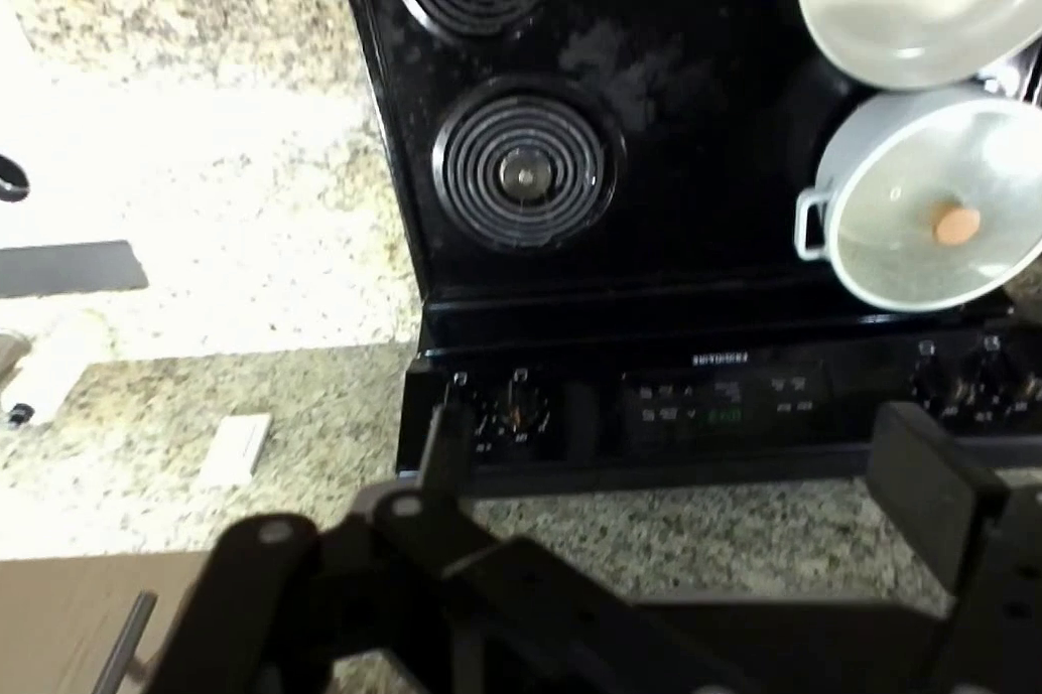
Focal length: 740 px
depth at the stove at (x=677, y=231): 93.9 centimeters.
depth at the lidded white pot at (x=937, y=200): 79.4 centimeters.
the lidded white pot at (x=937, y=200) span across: 24.1 centimeters.
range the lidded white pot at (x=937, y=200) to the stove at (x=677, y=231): 29.1 centimeters.
